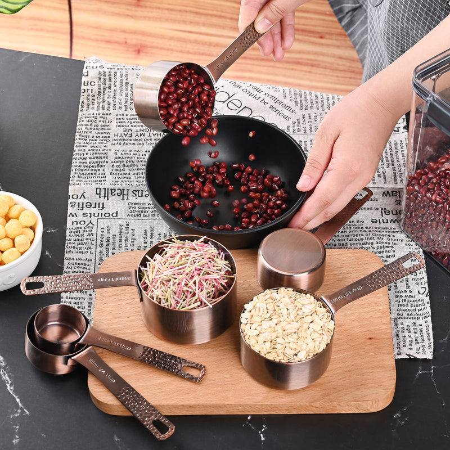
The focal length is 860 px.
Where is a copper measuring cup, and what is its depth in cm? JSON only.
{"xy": [150, 309], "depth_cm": 72.7}
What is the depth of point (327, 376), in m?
0.727
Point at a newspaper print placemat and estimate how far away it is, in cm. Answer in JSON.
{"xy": [140, 226], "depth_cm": 87.5}
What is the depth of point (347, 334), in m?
0.755
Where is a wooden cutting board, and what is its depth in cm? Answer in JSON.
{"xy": [225, 368], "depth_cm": 73.2}
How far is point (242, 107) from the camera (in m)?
1.002
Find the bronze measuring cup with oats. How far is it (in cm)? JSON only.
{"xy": [303, 327], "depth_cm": 69.3}
